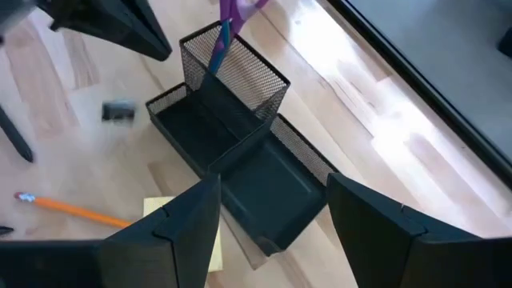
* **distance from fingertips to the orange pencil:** 0.272 meters.
